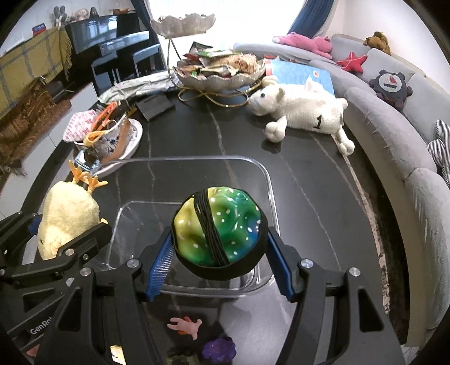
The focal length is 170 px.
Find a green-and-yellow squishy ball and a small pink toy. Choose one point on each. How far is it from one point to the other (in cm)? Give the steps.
Green-and-yellow squishy ball: at (219, 227), depth ≈ 8.5 cm
Small pink toy: at (187, 325), depth ≈ 15.1 cm
Offset across the image ≈ 15.4 cm
Depth offset = 15.1 − 8.5 = 6.6 cm
Distance = √(offset across the image² + depth offset²) = √(15.4² + 6.6²) = 16.8 cm
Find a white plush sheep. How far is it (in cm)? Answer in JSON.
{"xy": [303, 109], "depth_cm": 35.2}
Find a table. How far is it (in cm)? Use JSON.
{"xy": [197, 134], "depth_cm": 38.5}
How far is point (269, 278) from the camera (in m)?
0.200
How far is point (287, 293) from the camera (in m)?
0.061
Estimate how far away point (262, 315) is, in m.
0.168
